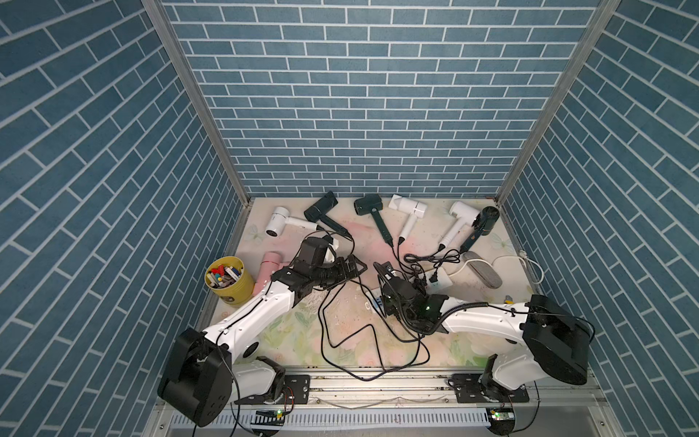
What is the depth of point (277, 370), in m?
0.650
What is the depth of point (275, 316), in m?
0.550
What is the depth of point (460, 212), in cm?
113.0
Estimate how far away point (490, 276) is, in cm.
95.6
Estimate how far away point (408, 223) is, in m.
1.105
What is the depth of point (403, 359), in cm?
80.9
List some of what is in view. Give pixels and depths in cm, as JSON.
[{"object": "dark green dryer right corner", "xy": [483, 223], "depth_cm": 106.8}, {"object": "white hair dryer", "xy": [278, 219], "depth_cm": 109.3}, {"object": "dark green dryer angled nozzle", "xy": [318, 212], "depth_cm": 111.4}]
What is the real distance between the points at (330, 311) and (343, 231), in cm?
32.2
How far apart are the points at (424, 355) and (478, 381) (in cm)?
15.6
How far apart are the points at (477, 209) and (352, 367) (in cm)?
76.8
